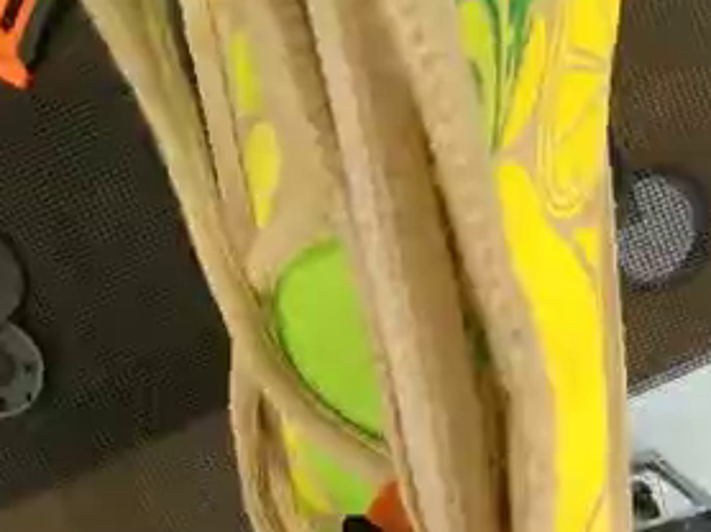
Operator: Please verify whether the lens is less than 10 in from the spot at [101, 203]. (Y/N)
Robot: N.
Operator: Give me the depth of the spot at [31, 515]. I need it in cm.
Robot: 47.5 cm.
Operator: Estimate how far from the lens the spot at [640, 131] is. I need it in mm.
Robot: 430 mm.
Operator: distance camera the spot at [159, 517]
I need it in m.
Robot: 0.466 m.
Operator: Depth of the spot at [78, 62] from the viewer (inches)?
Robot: 18.5 in.
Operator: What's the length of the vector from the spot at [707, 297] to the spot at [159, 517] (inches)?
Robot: 17.6 in.
